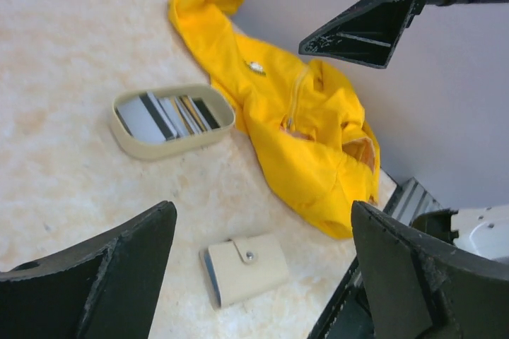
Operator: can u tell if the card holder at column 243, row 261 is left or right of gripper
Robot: Left.
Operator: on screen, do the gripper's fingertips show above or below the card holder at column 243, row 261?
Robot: Above.
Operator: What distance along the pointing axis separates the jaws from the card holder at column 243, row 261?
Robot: Approx. 0.085 m.
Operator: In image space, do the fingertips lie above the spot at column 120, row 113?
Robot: No.
